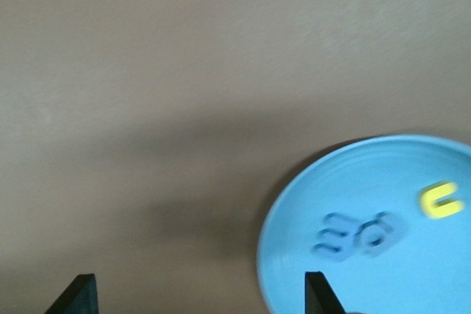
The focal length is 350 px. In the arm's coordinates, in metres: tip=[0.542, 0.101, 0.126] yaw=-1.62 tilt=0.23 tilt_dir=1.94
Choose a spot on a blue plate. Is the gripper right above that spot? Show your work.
Blue plate: at (403, 217)
Spot straight below the gripper: (243, 188)
Error right in the picture ~ 0.124 m
Error up in the picture ~ -0.016 m
Picture right, in the arm's axes = (cos(yaw), sin(yaw)) = (cos(-1.62), sin(-1.62)) = (-0.049, -0.999)
Picture up, in the arm's axes = (-sin(yaw), cos(yaw)) = (0.999, -0.049)
Move = error right * picture right + error up * picture up = 0.124 * (-0.049, -0.999) + (-0.016) * (0.999, -0.049) = (-0.022, -0.123) m
Target = tip + move = (0.542, 0.101) + (-0.022, -0.123) = (0.520, -0.022) m
Distance to move = sqrt((-0.022)**2 + (-0.123)**2) = 0.125 m
Lined up (within 0.02 m)? 0.125 >= 0.02, so no
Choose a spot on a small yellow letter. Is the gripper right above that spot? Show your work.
Small yellow letter: at (436, 208)
Spot straight below the gripper: (243, 188)
Error right in the picture ~ 0.143 m
Error up in the picture ~ -0.005 m
Picture right, in the arm's axes = (cos(yaw), sin(yaw)) = (cos(-1.62), sin(-1.62)) = (-0.049, -0.999)
Picture up, in the arm's axes = (-sin(yaw), cos(yaw)) = (0.999, -0.049)
Move = error right * picture right + error up * picture up = 0.143 * (-0.049, -0.999) + (-0.005) * (0.999, -0.049) = (-0.012, -0.143) m
Target = tip + move = (0.542, 0.101) + (-0.012, -0.143) = (0.530, -0.042) m
Distance to move = sqrt((-0.012)**2 + (-0.143)**2) = 0.144 m
Lined up (within 0.02 m)? 0.144 >= 0.02, so no
